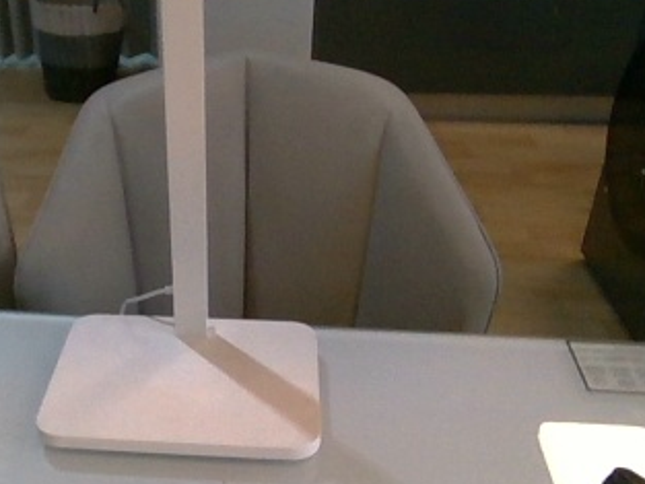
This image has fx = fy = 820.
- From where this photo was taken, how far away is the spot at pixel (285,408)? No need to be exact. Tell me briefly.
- 65 cm, roughly.
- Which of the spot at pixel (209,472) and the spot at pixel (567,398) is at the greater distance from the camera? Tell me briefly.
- The spot at pixel (567,398), I'd say.
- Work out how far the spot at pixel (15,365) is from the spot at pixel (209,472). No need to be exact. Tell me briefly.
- Looks like 22 cm.
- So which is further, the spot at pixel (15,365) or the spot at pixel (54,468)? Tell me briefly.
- the spot at pixel (15,365)
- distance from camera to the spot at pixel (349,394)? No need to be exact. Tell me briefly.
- About 70 cm.
